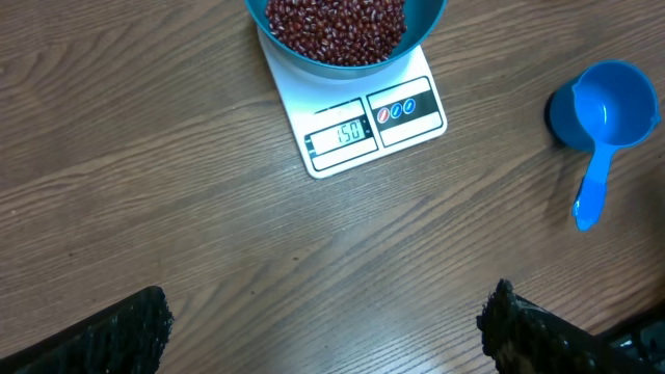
Estimate the distance from the fingertips to the display. Measure in m. Return JSON.

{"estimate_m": 0.257}

What is the lateral distance, with direction, from the gripper tips to the small white scale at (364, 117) in m? Return JSON. Use signs: + is right.

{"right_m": 0.031}

how far left-right is the bright blue scoop relative to the hand
Measure in m. Return JSON. Use signs: + is right.

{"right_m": 0.302}

